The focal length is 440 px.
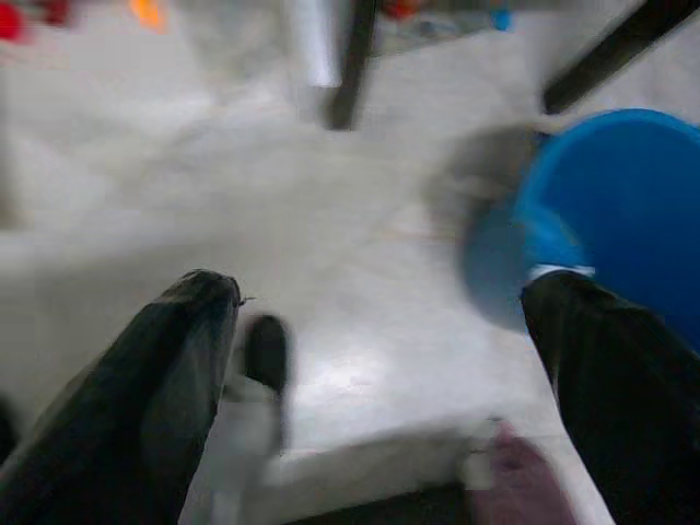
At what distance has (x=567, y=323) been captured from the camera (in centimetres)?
8.3

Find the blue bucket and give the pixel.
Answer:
(613,208)

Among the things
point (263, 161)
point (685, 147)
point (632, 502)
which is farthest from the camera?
point (263, 161)

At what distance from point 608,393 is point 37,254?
67.7 centimetres

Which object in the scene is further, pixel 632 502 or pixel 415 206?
pixel 415 206

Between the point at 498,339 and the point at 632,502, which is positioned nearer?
the point at 632,502

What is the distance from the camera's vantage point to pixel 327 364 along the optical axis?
2.070ft

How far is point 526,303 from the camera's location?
0.10 metres

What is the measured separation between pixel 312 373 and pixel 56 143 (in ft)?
1.51

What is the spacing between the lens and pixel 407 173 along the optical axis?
25.90 inches

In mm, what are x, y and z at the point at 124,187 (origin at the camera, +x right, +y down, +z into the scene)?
(-304, -94, 595)

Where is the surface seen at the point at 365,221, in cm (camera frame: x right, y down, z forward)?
(2.3, -5.2, 65.2)

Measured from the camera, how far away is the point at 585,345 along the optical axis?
7.7 cm

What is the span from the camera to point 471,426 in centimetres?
66.0

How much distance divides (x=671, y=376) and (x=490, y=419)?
666mm

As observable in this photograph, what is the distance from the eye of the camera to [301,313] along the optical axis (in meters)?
0.63

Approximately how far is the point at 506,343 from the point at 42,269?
2.163 ft

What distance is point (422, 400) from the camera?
0.65 metres
